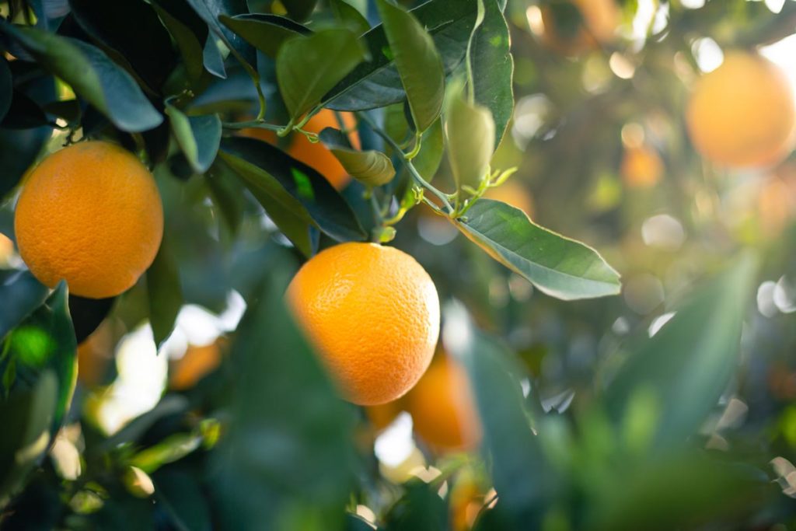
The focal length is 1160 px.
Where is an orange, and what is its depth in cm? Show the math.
Pixel: (368, 318)
Edges: (331, 247), (406, 391)
Apparent size = sqrt((406 - 331)^2 + (391 - 247)^2) = 162 px
True size ≈ 7.4 cm
Depth = focal length * true size / apparent size = 1160 * 7.4 / 162 = 53.0 cm
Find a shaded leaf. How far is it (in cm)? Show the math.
Pixel: (538, 253)
Edges: (466, 214), (618, 292)
Apparent size = sqrt((618 - 466)^2 + (292 - 214)^2) = 171 px
True size ≈ 7.8 cm
Depth = focal length * true size / apparent size = 1160 * 7.8 / 171 = 52.9 cm
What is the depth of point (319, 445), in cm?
37.0
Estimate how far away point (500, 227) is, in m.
0.54
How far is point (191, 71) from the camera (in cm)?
53.5
